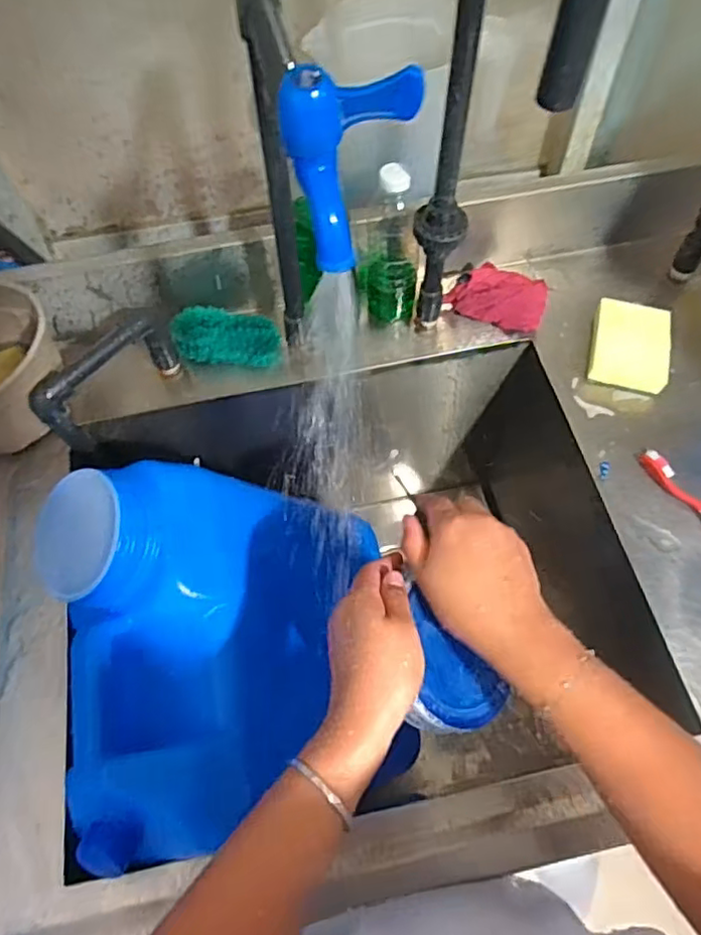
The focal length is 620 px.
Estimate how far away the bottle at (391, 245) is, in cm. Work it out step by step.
Endpoints: (389, 162), (389, 326)
Physical size ≈ 17.5 cm
Apparent size = 326 - 162 = 164 px
Distance from the camera = focal length · physical size / apparent size = 620 · 17.5 / 164 = 66.2 cm
